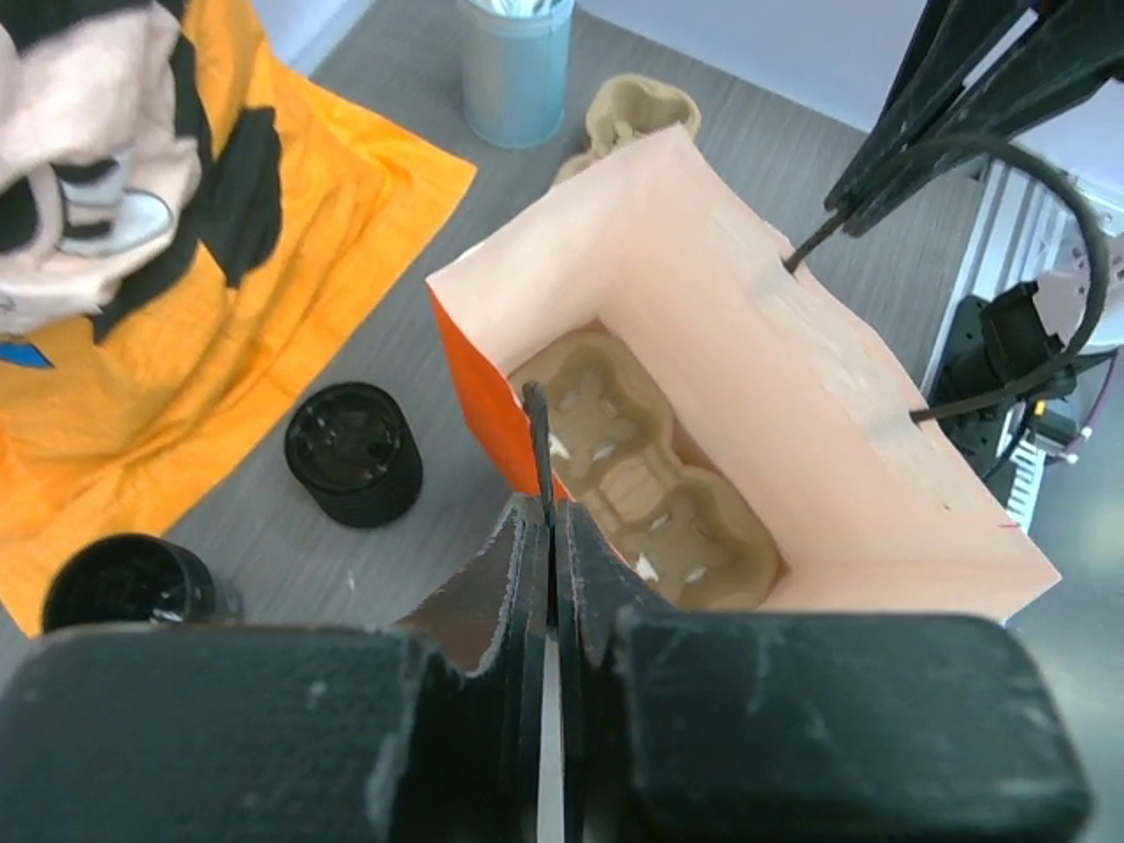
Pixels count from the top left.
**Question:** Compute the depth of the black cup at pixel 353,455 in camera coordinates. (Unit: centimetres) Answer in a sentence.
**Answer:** From where the picture was taken, the black cup at pixel 353,455 is about 51.5 cm away.

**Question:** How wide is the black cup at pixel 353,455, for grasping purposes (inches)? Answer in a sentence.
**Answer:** Side to side, the width of the black cup at pixel 353,455 is about 3.4 in.

